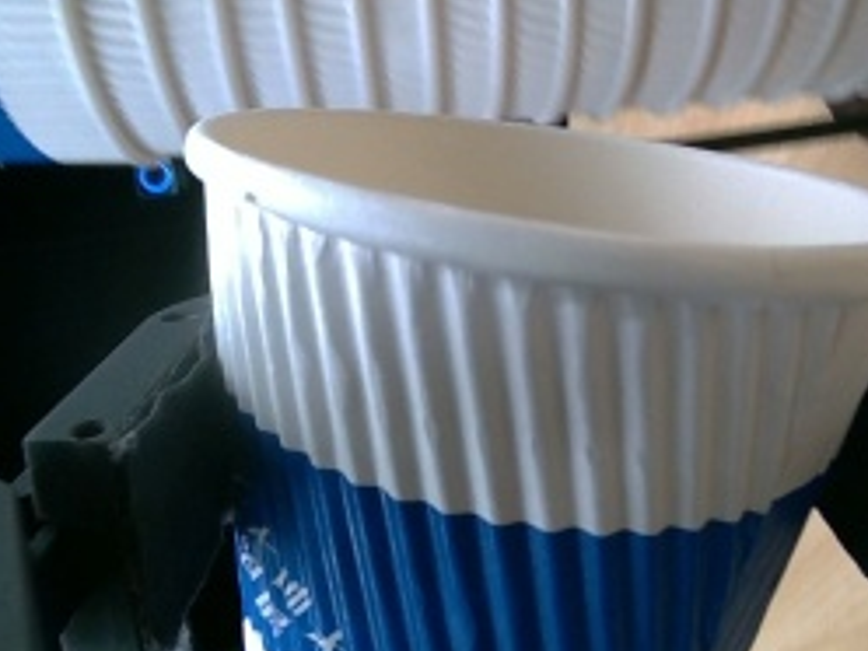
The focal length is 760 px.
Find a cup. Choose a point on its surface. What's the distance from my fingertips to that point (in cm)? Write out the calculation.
Where the fingertips would meet: at (516, 341), depth ≈ 11.2 cm
Cup: at (554, 327), depth ≈ 5.4 cm
Ahead = object depth − fingertip depth = 5.4 − 11.2 = -5.8 cm
Right of the fingertips ≈ -0.2 cm
Down from the fingertips ≈ -0.4 cm
Straight-line distance = √(ahead² + right² + down²) = √((-5.8)² + (-0.2)² + (-0.4)²) = 5.8 cm
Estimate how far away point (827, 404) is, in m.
0.065
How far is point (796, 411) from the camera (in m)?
0.063
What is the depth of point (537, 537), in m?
0.061
